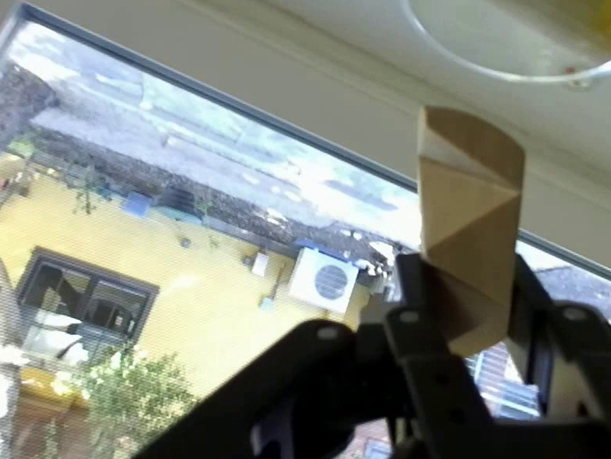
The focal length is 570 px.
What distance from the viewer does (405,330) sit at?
12.1cm

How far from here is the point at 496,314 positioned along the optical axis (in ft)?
0.489

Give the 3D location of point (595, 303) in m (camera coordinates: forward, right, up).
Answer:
(0.371, 0.196, -0.050)

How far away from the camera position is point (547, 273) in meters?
0.362

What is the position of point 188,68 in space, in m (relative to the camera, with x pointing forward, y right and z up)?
(0.298, -0.059, 0.083)

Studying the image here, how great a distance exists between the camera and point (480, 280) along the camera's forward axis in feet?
0.485

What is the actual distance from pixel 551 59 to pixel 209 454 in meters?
0.253

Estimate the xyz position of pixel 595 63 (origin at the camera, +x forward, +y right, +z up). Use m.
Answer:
(0.260, 0.139, 0.080)

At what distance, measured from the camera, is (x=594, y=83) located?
10.72 inches

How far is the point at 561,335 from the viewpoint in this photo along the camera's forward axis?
0.379ft

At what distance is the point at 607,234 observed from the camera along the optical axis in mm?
354

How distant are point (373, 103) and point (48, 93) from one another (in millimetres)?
172

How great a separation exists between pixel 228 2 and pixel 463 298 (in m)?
0.220

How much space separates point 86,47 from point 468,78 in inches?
7.89

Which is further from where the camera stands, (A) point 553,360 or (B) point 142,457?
(A) point 553,360

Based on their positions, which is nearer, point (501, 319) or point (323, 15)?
point (501, 319)

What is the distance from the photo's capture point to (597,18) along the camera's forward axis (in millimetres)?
271

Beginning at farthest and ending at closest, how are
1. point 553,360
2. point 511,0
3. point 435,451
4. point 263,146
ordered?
point 263,146 > point 511,0 > point 553,360 > point 435,451

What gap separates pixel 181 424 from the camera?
9.6 cm

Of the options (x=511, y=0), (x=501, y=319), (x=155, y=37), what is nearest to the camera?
(x=501, y=319)

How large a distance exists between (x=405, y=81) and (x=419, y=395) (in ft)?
0.848

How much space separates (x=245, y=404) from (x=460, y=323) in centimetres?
7.3
